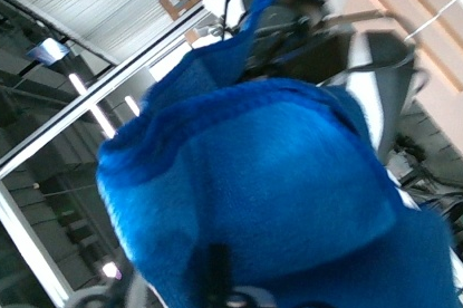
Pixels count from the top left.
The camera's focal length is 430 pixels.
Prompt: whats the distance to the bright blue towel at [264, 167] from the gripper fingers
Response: 0.056 m

